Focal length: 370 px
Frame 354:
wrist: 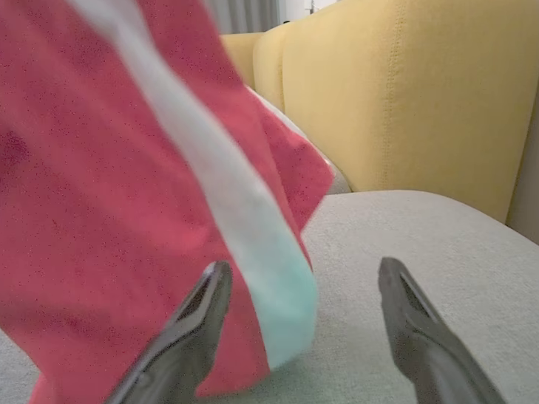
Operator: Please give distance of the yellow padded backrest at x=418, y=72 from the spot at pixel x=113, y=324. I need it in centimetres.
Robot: 59.3 cm
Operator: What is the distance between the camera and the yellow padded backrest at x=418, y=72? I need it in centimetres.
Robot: 60.0 cm
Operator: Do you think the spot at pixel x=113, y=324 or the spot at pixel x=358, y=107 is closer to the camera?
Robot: The spot at pixel x=113, y=324
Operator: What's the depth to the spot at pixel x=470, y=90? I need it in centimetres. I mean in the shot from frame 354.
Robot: 61.2 cm
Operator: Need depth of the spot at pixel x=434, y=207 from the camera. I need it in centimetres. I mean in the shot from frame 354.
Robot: 46.9 cm
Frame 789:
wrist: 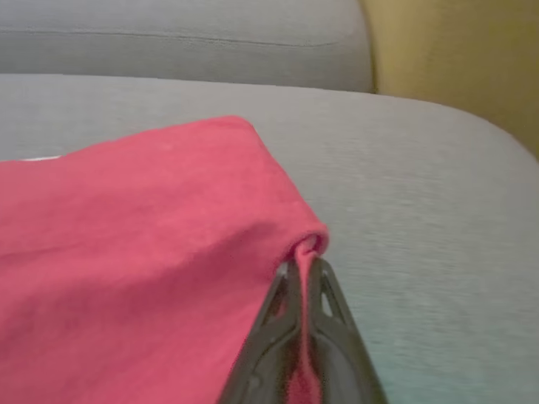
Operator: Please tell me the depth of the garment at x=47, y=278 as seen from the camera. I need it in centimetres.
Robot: 16.4 cm
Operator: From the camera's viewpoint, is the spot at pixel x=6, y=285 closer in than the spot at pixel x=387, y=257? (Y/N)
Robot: Y
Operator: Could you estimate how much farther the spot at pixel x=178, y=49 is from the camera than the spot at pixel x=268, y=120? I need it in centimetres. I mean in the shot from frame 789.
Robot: 14.4 cm
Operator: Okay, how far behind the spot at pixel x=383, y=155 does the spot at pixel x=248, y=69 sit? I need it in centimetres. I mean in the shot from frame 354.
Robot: 202.8 cm
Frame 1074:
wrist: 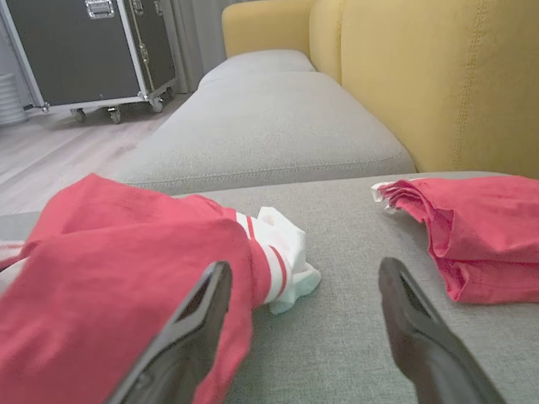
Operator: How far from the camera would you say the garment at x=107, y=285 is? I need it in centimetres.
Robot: 16.6 cm
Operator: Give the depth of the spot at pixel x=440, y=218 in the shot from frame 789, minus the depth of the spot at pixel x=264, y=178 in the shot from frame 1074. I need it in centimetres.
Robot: -42.0 cm
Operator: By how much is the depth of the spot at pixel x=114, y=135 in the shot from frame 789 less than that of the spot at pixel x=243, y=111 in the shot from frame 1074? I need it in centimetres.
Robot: 62.9 cm
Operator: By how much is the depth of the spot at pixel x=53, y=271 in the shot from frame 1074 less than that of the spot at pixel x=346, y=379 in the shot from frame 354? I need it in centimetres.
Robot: 5.4 cm
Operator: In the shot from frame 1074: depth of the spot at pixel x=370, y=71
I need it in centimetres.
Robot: 103.1 cm
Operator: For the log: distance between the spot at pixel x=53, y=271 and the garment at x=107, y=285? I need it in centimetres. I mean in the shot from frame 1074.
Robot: 2.3 cm
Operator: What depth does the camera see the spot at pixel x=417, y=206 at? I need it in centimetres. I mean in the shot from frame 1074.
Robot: 27.5 cm
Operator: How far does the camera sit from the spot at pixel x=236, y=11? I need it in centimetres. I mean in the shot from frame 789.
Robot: 45.5 cm
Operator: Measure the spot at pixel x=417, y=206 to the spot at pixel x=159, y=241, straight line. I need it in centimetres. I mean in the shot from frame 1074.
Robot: 19.2 cm
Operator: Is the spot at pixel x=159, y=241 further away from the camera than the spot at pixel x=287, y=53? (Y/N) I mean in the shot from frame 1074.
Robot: N
